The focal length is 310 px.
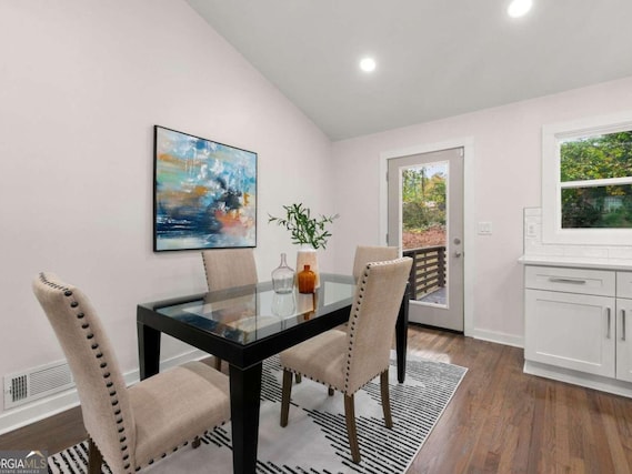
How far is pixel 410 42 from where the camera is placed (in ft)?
8.28

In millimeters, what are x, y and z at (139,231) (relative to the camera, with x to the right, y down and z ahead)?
(-1281, -40, 2360)

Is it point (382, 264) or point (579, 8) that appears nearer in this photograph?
point (382, 264)

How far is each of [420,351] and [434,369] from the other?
37 centimetres

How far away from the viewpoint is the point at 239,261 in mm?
2548

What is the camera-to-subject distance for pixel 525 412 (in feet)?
6.14

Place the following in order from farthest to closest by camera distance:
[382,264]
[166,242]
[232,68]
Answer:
[232,68]
[166,242]
[382,264]

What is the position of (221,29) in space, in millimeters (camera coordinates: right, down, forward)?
(-820, -1821, 2797)

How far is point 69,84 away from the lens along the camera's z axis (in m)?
2.03

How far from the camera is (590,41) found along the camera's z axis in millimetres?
2173

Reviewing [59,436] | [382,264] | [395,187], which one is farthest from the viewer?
[395,187]

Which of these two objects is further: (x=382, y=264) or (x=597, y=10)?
(x=597, y=10)

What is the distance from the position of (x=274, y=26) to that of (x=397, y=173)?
193 cm

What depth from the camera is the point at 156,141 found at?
94.4 inches

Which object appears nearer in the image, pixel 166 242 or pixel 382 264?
pixel 382 264

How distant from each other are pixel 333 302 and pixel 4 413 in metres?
1.92

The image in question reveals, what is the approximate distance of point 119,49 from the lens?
2.24 m

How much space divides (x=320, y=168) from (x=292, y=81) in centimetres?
111

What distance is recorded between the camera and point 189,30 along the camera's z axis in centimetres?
263

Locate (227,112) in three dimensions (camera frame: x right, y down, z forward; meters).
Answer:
(-0.80, -1.14, 2.92)

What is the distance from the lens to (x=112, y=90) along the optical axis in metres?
2.20

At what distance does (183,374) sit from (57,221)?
133 cm

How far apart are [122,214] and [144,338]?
102 cm
